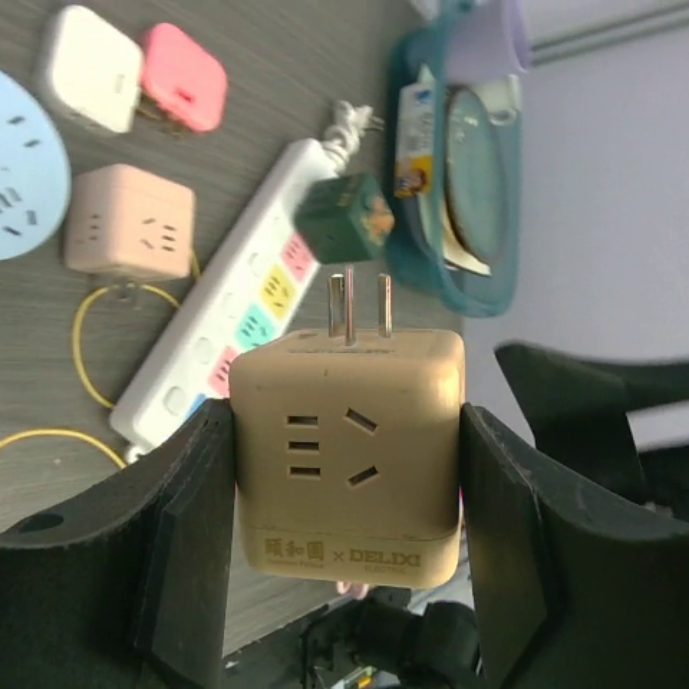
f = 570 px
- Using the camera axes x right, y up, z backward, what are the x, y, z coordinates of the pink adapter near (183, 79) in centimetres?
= -12.8, 18.9, -39.5
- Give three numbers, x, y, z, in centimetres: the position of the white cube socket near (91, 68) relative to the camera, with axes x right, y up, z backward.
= -16.6, 17.0, -33.9
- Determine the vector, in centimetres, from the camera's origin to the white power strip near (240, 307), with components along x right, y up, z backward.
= -9.2, 2.9, -41.9
